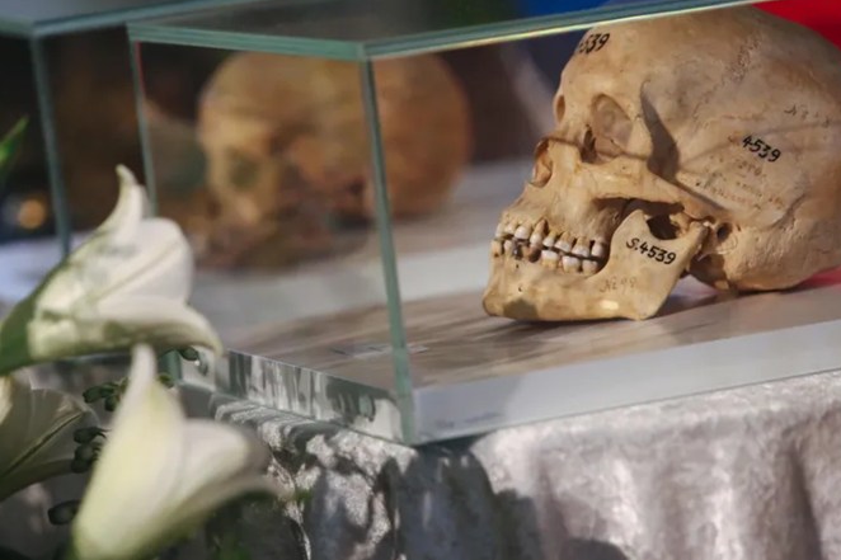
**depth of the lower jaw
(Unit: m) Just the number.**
1.24

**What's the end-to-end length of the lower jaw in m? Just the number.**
0.10

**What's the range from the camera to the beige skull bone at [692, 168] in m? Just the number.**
1.24

